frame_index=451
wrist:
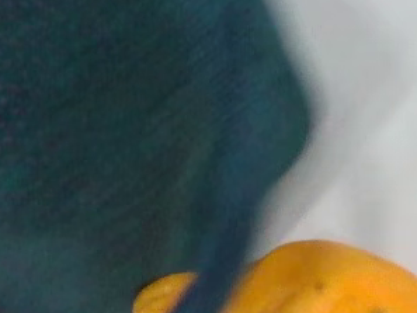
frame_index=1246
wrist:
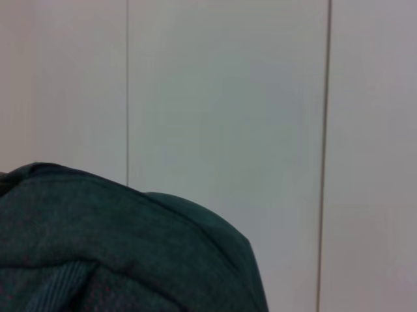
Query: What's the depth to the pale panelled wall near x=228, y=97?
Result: The depth is 484 mm.
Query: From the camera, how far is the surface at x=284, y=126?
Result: The surface at x=284, y=126 sits about 431 mm away.
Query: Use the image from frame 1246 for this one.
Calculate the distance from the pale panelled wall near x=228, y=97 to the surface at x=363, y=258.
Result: I get 236 mm.
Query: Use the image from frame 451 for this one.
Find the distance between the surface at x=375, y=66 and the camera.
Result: It's about 321 mm away.
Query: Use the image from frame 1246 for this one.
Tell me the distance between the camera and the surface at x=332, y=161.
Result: That's 394 mm.
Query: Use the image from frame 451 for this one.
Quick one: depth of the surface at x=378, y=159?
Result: Around 300 mm.
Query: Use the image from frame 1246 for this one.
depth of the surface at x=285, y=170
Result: It's roughly 433 mm from the lens.
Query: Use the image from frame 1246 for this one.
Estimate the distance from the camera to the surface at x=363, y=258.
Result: Roughly 376 mm from the viewpoint.
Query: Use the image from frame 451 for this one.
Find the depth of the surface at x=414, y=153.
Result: 296 mm, roughly.
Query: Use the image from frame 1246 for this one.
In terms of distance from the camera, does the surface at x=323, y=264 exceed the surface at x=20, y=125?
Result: nope
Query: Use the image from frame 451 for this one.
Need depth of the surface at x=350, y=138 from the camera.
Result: Its depth is about 309 mm.
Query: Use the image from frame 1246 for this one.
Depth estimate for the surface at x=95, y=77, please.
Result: Estimated at 671 mm.
